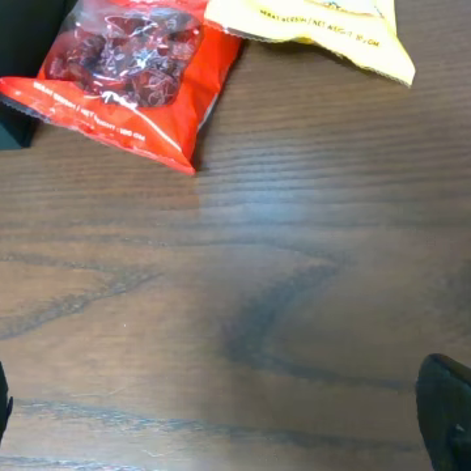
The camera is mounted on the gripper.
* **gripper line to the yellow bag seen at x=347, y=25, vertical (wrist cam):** Up by 78 millimetres
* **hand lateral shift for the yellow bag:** Right by 69 millimetres
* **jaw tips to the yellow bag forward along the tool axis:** 162 millimetres
